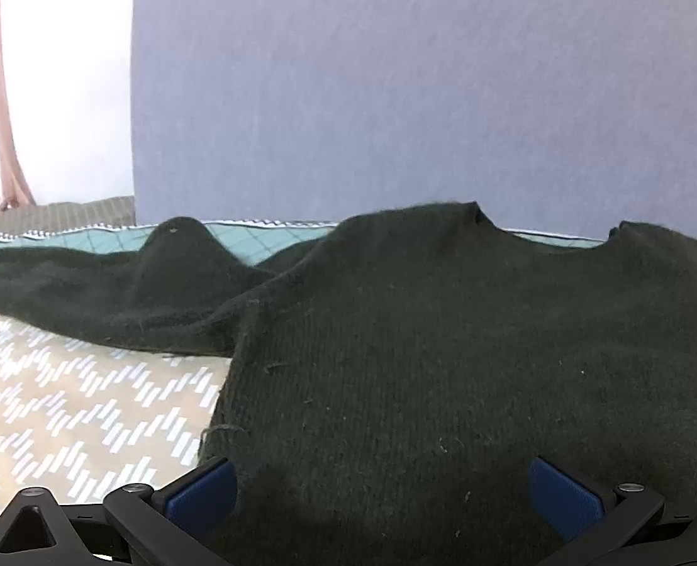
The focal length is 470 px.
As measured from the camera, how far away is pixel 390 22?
0.36m

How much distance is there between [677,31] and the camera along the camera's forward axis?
30.6 centimetres

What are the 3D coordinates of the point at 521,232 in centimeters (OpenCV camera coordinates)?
(14.8, -4.7, 38.3)

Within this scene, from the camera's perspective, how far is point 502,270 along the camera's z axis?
308 millimetres

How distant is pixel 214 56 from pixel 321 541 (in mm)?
418

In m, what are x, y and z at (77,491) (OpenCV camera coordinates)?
(-0.127, 0.090, 0.172)

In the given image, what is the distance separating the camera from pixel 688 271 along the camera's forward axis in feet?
0.86

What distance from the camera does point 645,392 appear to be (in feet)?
0.60

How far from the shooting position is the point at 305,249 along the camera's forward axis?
34.3 centimetres

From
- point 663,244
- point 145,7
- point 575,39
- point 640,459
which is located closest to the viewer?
point 640,459

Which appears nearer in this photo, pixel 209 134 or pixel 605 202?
pixel 605 202

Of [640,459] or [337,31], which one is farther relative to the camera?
[337,31]

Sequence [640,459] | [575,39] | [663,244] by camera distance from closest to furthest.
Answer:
[640,459], [663,244], [575,39]

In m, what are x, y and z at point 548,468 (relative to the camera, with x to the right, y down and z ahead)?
(0.056, 0.051, 0.115)

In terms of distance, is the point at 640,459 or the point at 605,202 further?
the point at 605,202

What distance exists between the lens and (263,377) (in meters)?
0.22

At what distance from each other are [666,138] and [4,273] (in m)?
0.62

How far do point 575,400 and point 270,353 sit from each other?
15.1 cm

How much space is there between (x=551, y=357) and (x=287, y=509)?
0.15 meters

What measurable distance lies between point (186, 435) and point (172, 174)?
0.31m

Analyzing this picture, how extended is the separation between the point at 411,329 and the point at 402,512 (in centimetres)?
11.8

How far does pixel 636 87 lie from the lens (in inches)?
13.16

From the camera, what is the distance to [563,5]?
327 millimetres
